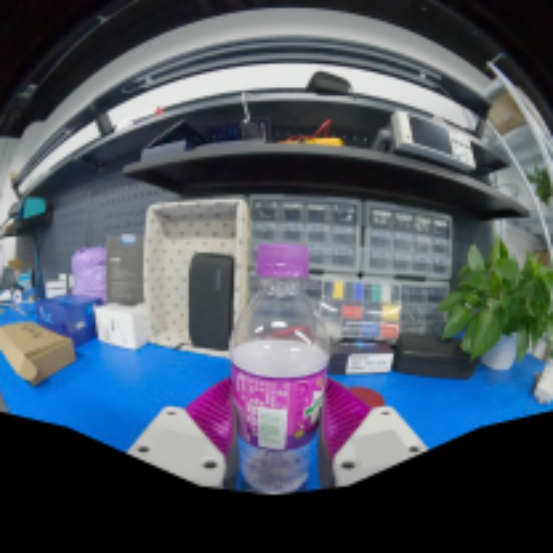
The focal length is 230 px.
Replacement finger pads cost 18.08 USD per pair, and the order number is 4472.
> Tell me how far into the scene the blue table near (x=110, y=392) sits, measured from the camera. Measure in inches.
11.1
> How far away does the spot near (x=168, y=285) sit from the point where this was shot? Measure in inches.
23.0
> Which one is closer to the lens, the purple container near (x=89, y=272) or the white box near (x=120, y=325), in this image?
white box
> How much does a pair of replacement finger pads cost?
A pair of replacement finger pads costs 18.08 USD.
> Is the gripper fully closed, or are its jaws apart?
The gripper's jaws are apart, with an object between them.
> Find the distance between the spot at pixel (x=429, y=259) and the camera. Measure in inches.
20.3
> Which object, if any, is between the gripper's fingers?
A clear plastic bottle with a purple cap and label is between the gripper's fingers.
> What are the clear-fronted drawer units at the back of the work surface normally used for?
They are normally used for storing and sorting small parts.
